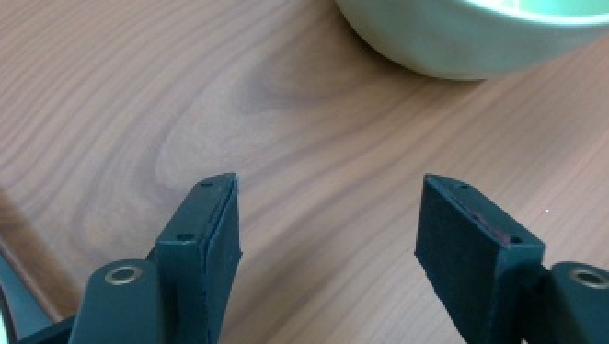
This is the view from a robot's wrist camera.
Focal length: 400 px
distance from camera to the spot at <173, 65> (metres)	0.153
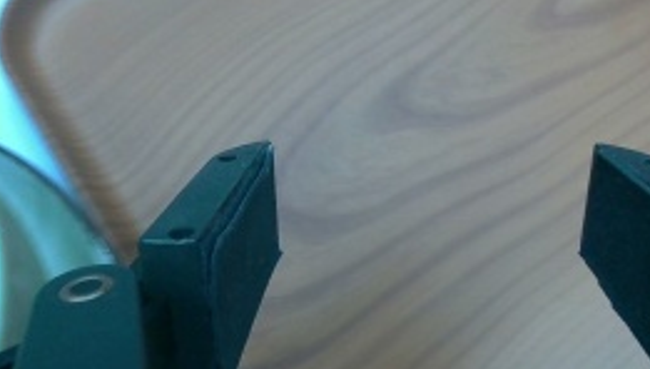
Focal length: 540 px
distance from camera to the spot at <641, 128> (metres)	0.181
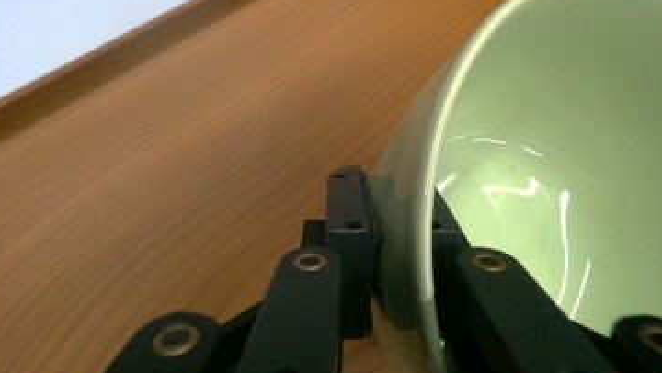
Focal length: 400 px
distance from camera to the spot at <195, 79> (metres)	0.166
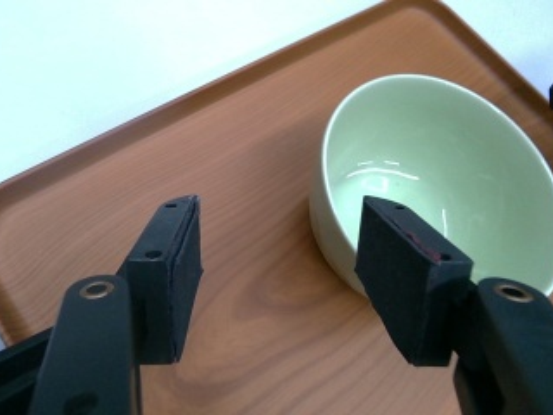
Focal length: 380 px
distance from camera to the spot at <470, 363> (metres)	0.073
